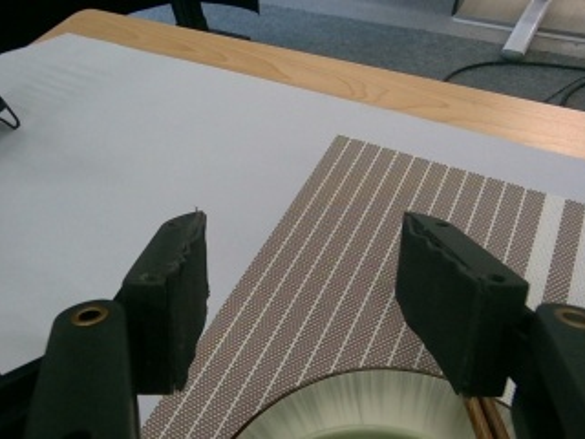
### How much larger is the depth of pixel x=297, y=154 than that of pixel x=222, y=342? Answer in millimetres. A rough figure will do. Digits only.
84

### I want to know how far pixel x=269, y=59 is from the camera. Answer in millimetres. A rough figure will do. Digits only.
429

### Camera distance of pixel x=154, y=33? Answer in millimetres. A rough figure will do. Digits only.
489

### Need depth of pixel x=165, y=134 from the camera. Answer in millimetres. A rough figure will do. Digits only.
348

